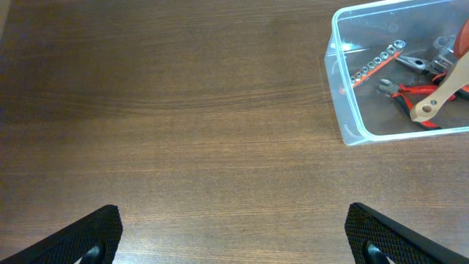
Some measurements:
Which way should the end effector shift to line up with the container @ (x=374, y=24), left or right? right
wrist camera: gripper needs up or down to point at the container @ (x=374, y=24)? up
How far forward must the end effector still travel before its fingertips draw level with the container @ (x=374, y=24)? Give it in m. approximately 0.310 m
